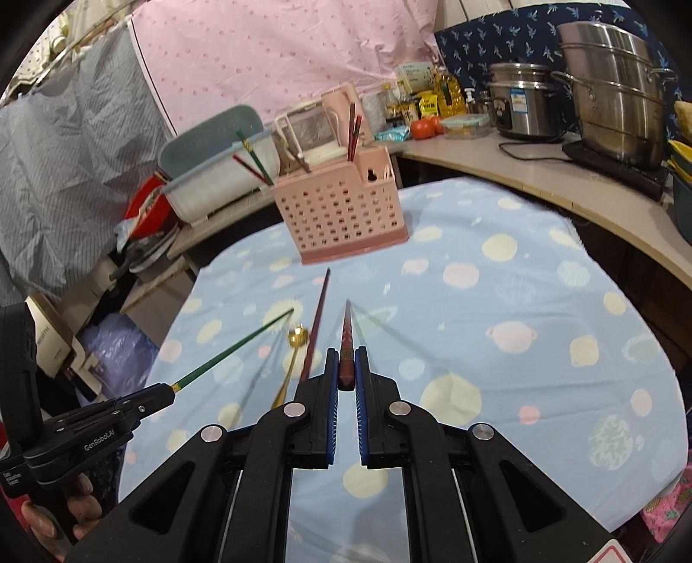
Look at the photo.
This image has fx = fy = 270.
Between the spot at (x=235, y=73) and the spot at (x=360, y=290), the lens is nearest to the spot at (x=360, y=290).
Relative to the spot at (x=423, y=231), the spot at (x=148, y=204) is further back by 33cm.
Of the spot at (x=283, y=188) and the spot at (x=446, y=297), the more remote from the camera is the spot at (x=283, y=188).
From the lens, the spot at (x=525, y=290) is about 26cm away.
